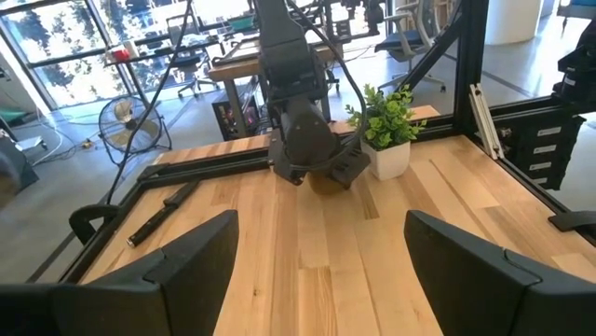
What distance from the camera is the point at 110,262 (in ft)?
1.64

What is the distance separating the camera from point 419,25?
275.9cm

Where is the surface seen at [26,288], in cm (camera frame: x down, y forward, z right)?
(1.3, 3.4, -3.1)

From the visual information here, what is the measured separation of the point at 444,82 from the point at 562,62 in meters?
2.58

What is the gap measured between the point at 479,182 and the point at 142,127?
316.3cm

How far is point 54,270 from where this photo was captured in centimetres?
185.2

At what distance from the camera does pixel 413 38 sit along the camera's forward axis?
2781 mm

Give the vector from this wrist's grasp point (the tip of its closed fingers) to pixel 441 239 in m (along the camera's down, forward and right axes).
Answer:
(0.000, -0.025, 0.030)

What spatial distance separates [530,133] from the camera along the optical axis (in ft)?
2.03

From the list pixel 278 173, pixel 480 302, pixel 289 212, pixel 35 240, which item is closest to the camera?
pixel 480 302

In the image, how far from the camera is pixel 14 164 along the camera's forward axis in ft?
9.53

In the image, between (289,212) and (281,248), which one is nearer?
(281,248)

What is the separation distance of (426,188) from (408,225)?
0.44m

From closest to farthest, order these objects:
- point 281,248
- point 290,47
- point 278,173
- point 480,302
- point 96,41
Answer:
point 480,302 < point 290,47 < point 281,248 < point 278,173 < point 96,41

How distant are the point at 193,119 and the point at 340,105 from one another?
172.3cm

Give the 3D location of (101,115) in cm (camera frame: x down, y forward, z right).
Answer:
(-55.5, 298.5, -197.7)

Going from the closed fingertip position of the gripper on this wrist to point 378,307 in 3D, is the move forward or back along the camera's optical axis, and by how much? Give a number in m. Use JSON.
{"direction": "forward", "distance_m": 0.235}

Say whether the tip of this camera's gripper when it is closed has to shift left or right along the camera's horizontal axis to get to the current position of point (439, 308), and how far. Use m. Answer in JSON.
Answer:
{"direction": "right", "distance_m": 0.030}

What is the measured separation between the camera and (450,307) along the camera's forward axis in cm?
8.1

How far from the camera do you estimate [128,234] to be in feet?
1.83

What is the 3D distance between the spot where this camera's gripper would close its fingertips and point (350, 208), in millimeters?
402

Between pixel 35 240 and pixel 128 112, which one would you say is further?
pixel 128 112

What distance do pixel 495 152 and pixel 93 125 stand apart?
4.57 meters

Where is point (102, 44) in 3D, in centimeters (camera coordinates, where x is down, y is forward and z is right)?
(-159.4, 376.2, -248.4)

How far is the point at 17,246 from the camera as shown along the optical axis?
215.1 centimetres

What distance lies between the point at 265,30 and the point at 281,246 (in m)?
0.31
